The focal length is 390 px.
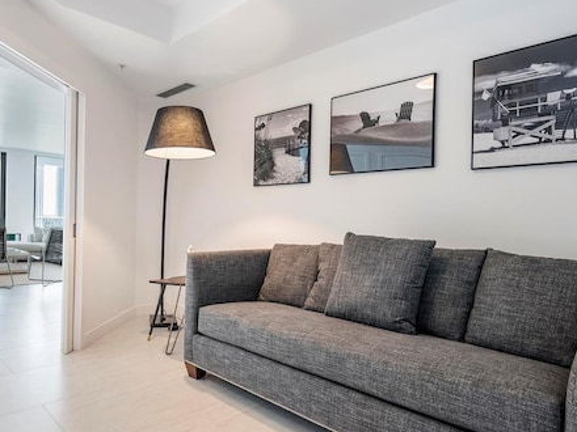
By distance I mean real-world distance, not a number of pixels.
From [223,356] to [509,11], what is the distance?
2.44m

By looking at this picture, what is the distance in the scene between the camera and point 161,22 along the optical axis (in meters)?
2.73

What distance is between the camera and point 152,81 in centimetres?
353

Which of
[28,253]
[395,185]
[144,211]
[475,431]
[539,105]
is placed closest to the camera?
[475,431]

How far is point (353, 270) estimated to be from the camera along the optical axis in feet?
7.05

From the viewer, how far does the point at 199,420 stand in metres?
1.90

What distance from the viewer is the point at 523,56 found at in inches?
83.8

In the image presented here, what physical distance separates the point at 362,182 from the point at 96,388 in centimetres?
211

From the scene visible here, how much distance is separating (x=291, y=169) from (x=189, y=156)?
0.95m

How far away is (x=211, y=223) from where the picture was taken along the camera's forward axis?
3653mm

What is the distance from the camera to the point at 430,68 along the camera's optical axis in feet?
7.98

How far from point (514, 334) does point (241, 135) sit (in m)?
2.51

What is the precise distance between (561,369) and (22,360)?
3056 millimetres

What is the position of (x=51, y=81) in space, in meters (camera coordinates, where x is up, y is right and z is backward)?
(0.98, -1.73, -2.69)

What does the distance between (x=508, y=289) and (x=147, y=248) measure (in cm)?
328

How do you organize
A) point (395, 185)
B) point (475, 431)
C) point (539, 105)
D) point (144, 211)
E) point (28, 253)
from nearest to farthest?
point (475, 431)
point (539, 105)
point (395, 185)
point (144, 211)
point (28, 253)

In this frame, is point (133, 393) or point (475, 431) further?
point (133, 393)

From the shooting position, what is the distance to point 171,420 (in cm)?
187

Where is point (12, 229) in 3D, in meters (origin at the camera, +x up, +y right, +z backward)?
(-0.31, -6.14, -8.09)

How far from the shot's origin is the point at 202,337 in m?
2.36

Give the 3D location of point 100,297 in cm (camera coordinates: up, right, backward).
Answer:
(-72, -165, -325)

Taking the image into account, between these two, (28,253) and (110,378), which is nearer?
(110,378)

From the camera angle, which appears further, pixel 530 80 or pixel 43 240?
pixel 43 240
